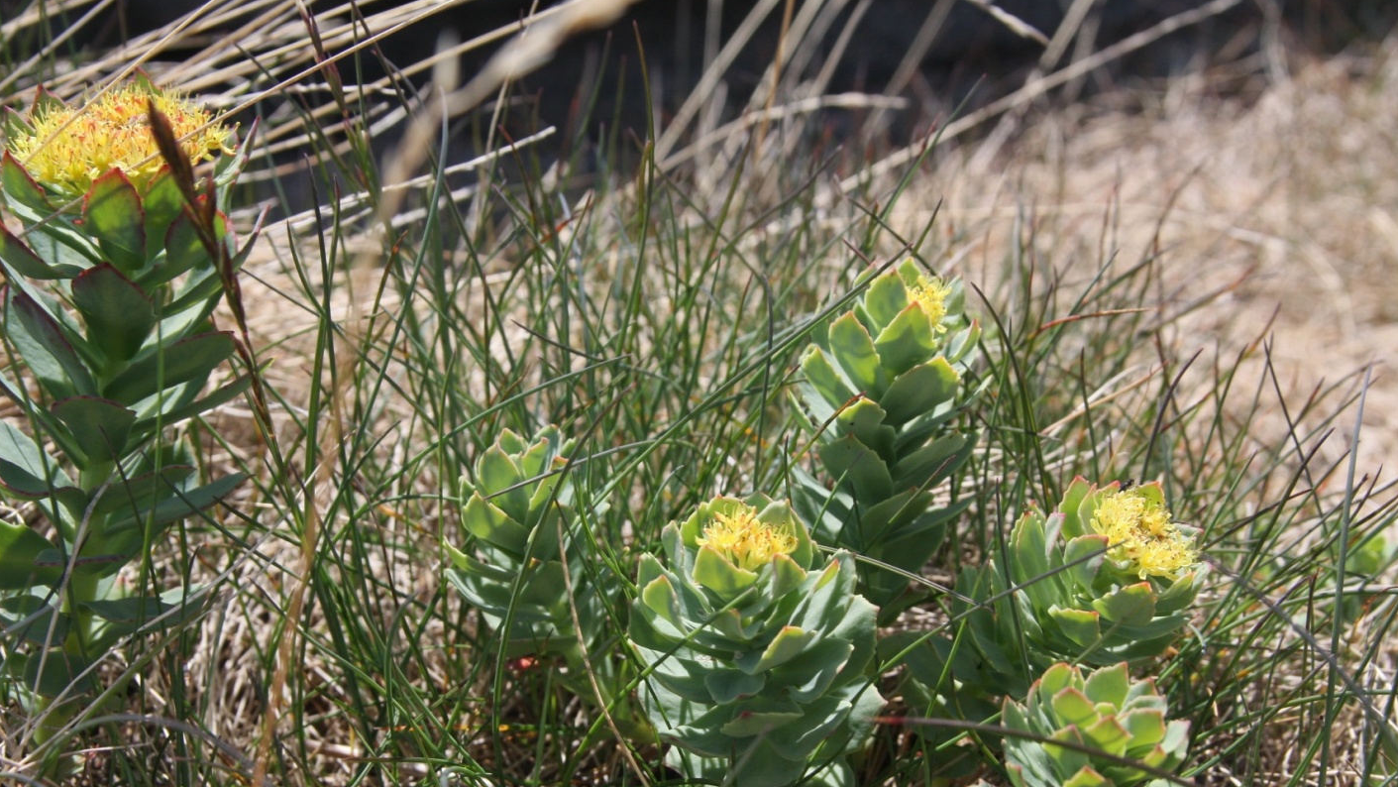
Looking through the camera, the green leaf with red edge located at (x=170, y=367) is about 15.3 in away.
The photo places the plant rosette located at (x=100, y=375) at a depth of 15.4 in.
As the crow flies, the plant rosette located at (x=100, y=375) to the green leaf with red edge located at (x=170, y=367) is 0.7 in.
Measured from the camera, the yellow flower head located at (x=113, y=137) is 14.7 in away.
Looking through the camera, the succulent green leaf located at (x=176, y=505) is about 15.8 in away.
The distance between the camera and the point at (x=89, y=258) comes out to 14.9 in.
